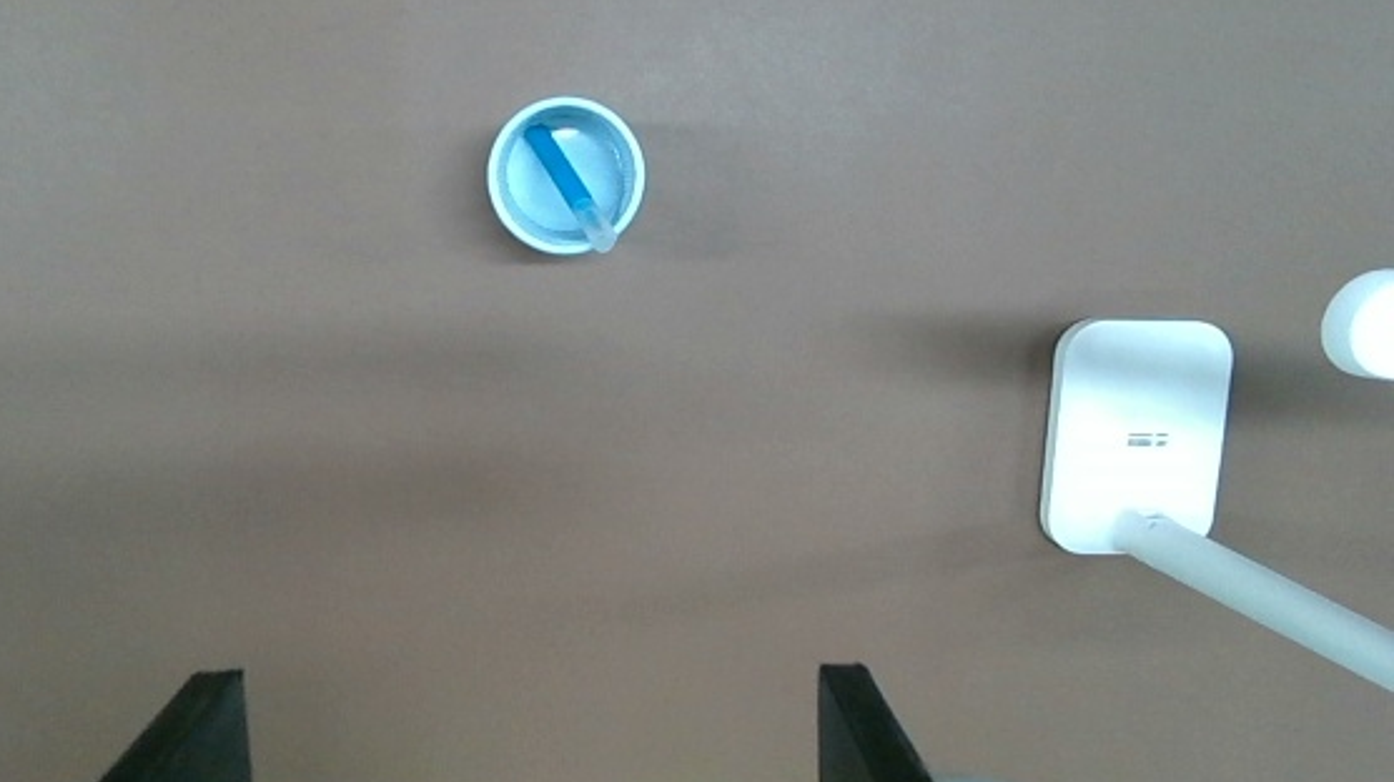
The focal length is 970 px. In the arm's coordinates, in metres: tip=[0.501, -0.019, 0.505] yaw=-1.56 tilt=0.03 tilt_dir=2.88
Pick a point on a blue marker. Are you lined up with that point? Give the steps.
Blue marker: pixel (600, 231)
Going straight down, the gripper lands at: (580, 316)
Error right in the picture ~ 0.014 m
Error up in the picture ~ 0.061 m
Picture right, in the arm's axes = (cos(yaw), sin(yaw)) = (cos(-1.56), sin(-1.56)) = (0.011, -1.000)
Picture up, in the arm's axes = (-sin(yaw), cos(yaw)) = (1.000, 0.011)
Move = error right * picture right + error up * picture up = 0.014 * (0.011, -1.000) + 0.061 * (1.000, 0.011) = (0.061, -0.013) m
Goal = tip + move = (0.501, -0.019) + (0.061, -0.013) = (0.562, -0.032) m
Distance to move = sqrt(0.061**2 + (-0.013)**2) = 0.062 m
Lined up (within 0.02 m)? 0.062 >= 0.02, so no
